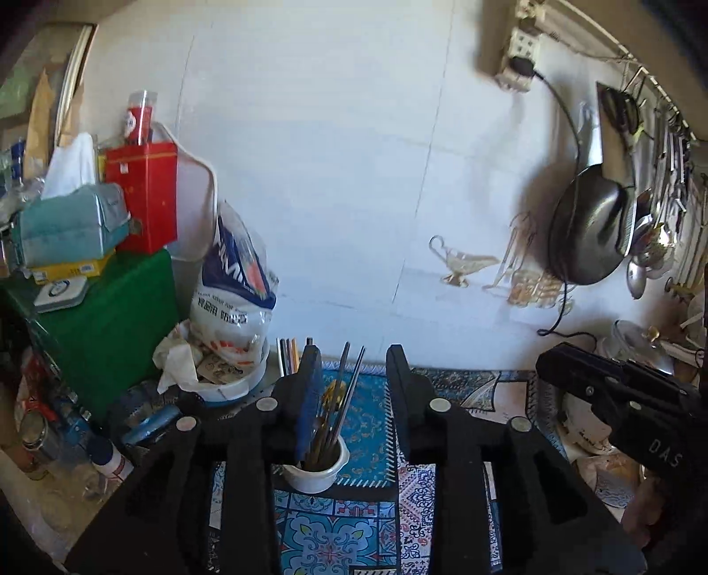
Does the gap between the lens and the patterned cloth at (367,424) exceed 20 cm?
yes
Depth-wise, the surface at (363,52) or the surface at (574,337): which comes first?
the surface at (363,52)
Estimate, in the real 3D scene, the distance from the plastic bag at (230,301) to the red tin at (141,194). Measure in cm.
23.9 cm
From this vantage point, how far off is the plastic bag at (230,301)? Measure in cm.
37.3 cm
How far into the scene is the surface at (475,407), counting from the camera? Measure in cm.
52.3 cm
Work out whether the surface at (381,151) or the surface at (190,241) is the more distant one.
the surface at (190,241)
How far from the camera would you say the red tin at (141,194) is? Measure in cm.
32.1 cm
